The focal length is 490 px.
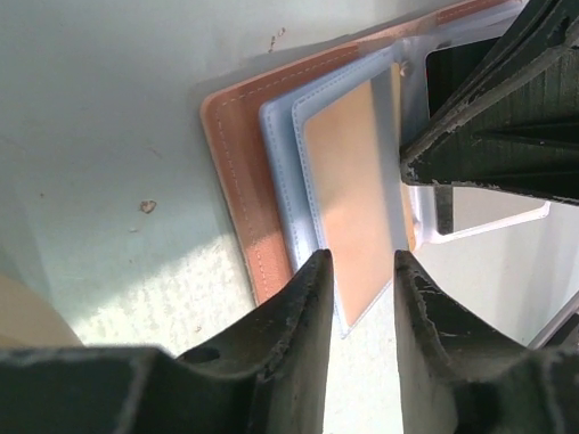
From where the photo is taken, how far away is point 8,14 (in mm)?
104

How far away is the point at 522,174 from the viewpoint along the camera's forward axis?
166 millimetres

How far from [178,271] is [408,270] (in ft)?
0.225

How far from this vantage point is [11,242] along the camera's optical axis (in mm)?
120

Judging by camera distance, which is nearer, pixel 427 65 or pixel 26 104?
pixel 26 104

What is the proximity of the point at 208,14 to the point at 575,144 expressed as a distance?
0.380 feet

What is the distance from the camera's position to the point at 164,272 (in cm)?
14.7

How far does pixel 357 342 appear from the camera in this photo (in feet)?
0.737

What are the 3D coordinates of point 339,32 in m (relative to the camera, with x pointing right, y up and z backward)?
(0.016, 0.059, -0.154)

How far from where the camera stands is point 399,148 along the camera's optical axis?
183 millimetres

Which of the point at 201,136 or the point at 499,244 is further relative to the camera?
the point at 499,244

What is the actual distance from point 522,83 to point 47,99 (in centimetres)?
12.5

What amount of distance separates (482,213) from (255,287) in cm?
11.2

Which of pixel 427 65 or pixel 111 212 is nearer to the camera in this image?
pixel 111 212

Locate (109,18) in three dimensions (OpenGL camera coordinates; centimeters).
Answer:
(-3.9, 4.4, -11.4)

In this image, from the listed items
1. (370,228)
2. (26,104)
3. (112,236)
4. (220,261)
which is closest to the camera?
(26,104)

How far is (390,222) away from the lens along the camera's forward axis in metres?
0.193

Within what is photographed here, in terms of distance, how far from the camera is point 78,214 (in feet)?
0.415

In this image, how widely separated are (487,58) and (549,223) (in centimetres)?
22.2

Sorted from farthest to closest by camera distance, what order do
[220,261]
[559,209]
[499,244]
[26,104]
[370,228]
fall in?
[559,209], [499,244], [370,228], [220,261], [26,104]

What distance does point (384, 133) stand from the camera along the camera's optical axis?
17.4cm

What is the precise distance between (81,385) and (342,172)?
0.134 m

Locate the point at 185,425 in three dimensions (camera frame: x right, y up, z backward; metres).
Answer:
(-0.008, -0.017, -0.041)
